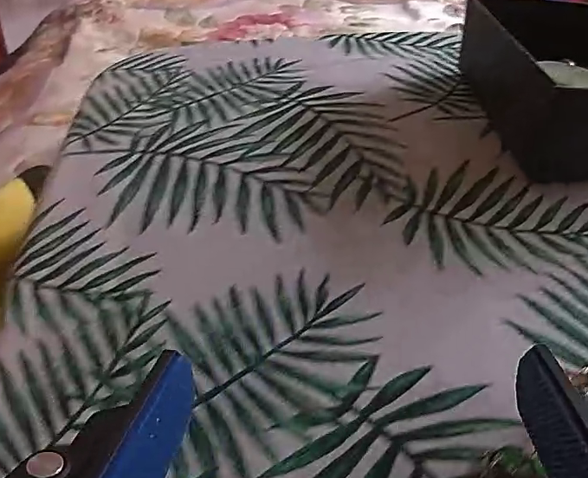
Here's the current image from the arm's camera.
Measured point to point, the leaf-print bedspread located at 322,252 and pixel 391,424 are 8.2 centimeters apart.
distance from pixel 255,324 to pixel 54,304 is roughly 8.6 centimeters
Looking at pixel 311,319 and pixel 391,424, the one further back is pixel 311,319.
From where the picture was taken, the leaf-print bedspread located at 322,252 is about 22.1 centimeters away.
The range from the camera to pixel 59,285 is 21.2 centimeters.
Pixel 255,324 has a depth from the camera of 19.6 centimeters.
